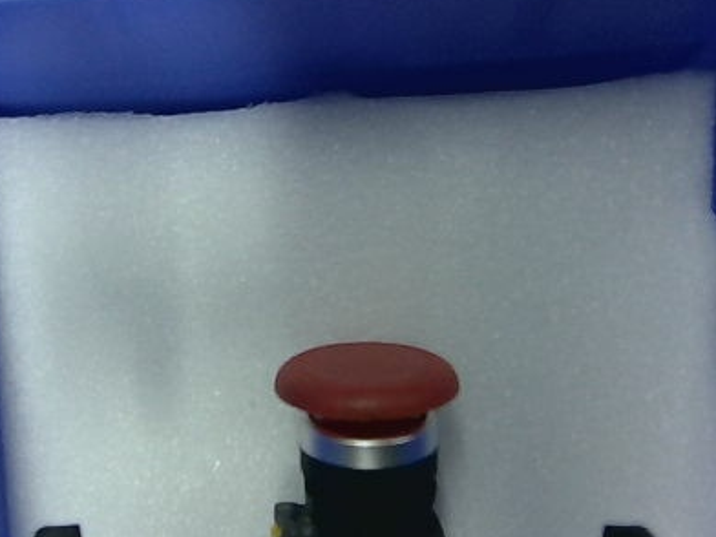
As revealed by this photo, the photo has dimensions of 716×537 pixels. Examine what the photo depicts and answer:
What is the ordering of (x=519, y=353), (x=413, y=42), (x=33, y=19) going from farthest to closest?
1. (x=519, y=353)
2. (x=413, y=42)
3. (x=33, y=19)

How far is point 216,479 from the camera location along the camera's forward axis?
8.00 inches

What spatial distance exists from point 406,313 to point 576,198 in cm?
4.7

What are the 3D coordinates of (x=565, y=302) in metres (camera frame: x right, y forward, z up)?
(0.048, 0.202, -0.008)

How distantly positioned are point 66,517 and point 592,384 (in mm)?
129

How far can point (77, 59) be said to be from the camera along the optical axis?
0.572 feet

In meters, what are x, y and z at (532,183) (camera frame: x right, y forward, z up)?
(0.040, 0.198, 0.020)

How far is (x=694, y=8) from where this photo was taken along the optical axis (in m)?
0.178

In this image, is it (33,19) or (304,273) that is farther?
(304,273)

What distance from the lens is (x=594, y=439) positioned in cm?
20.6

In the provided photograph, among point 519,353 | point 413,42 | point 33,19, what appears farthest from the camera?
point 519,353

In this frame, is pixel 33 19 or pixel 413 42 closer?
pixel 33 19

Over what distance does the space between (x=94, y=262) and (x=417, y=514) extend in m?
0.092

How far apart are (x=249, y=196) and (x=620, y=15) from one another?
0.290 feet

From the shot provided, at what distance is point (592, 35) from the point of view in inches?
7.26

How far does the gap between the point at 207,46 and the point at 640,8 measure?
3.51 inches

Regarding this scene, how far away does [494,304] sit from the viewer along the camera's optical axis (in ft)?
0.661

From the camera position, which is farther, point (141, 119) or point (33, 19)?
point (141, 119)

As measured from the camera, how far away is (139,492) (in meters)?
0.202

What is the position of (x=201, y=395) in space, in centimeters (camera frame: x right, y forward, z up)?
(-3.7, 20.1, -3.0)

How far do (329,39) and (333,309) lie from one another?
6.2cm

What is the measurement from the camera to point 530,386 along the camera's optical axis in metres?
0.204

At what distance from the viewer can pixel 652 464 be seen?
20.7cm
